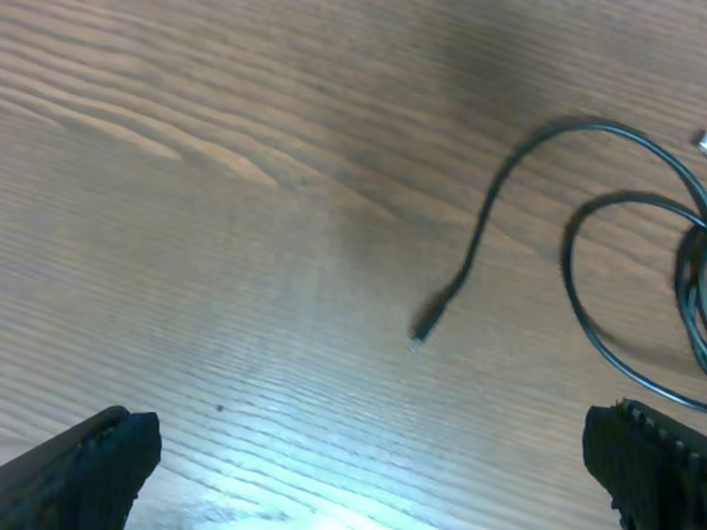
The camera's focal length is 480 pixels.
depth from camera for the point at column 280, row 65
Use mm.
~298 mm
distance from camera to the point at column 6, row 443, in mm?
~283 mm
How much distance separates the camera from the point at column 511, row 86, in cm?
~29.3 cm
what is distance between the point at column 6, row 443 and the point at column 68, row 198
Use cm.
~14.8 cm
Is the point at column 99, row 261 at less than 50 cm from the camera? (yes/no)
Yes
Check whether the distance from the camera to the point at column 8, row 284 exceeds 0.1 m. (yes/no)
Yes
